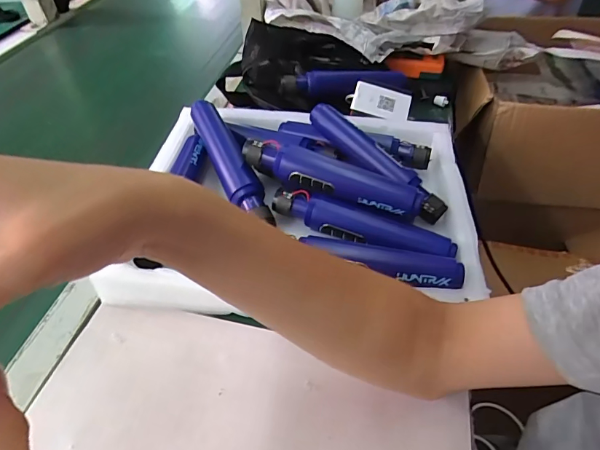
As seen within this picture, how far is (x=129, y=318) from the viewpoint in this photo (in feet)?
1.26

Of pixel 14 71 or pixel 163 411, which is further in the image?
pixel 14 71

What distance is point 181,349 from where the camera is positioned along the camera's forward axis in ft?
1.21

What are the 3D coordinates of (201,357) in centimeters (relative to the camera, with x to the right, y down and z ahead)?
(-8.6, 11.6, 36.5)

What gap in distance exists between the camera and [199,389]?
349 mm

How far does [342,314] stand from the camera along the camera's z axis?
0.26 metres

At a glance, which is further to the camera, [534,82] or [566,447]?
[534,82]

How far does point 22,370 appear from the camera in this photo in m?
0.35

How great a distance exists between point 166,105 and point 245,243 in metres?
0.83

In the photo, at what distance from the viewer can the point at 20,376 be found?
348 millimetres

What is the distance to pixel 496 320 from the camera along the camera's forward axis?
0.926 feet

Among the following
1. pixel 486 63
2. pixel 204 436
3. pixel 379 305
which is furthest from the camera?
pixel 486 63

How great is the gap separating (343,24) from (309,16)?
0.263 feet

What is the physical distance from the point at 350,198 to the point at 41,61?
0.87 meters

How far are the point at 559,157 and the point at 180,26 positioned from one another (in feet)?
2.75

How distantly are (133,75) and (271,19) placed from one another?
0.35m

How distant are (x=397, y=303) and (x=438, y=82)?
55.5 cm

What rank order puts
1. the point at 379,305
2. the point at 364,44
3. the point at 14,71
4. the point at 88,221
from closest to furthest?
the point at 88,221
the point at 379,305
the point at 364,44
the point at 14,71

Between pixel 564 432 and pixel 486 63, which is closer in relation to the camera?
pixel 564 432

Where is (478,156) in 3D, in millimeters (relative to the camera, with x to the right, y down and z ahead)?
(341, -131, 778)

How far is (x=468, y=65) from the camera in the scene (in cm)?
75.3

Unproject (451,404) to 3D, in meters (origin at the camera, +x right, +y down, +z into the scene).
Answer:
(0.124, 0.147, 0.332)

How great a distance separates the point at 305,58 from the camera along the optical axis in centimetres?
66.7
